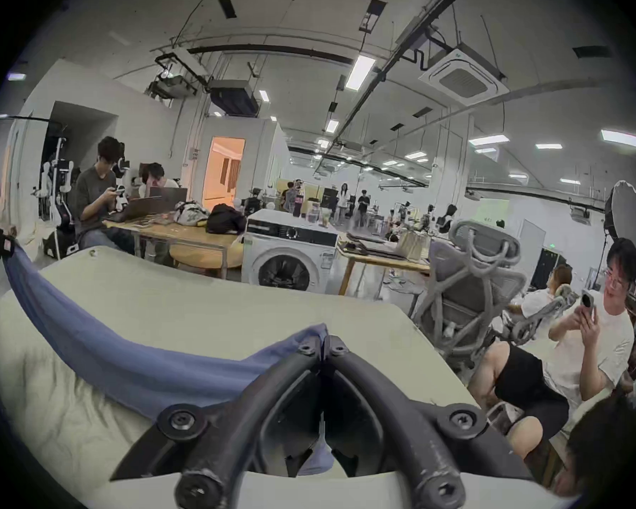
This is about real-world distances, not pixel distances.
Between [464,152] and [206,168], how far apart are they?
814.6 cm

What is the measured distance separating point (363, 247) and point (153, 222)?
1420 mm

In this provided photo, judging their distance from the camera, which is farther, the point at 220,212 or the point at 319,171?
the point at 319,171

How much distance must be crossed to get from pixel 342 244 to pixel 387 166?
7856 millimetres

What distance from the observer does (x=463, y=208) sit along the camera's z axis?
17.367ft

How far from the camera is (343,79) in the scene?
15.772 ft

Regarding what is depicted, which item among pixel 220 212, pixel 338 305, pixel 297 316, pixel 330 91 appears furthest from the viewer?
pixel 330 91

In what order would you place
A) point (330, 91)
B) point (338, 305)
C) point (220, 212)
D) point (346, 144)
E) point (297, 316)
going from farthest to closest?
point (346, 144), point (330, 91), point (220, 212), point (338, 305), point (297, 316)

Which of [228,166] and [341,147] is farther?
[341,147]

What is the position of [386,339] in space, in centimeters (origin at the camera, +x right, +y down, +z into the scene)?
(28.0, 34.8, 74.8)

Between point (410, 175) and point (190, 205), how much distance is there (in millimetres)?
8633

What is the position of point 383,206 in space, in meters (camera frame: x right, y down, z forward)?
(2.602, -1.916, 7.579)

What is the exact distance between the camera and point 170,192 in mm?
1189

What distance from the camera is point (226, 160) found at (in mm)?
5617

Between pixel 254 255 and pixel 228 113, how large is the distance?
19.136ft

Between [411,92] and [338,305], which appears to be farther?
[411,92]

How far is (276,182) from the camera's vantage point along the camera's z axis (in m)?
6.92

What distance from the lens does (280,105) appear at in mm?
6532

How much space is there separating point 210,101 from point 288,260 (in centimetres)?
646.4

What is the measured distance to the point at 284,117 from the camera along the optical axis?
6.99m

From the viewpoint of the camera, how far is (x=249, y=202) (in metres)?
2.36

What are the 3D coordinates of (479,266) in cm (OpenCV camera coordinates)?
(69.0, 5.3, 68.3)

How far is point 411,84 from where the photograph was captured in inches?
160.01
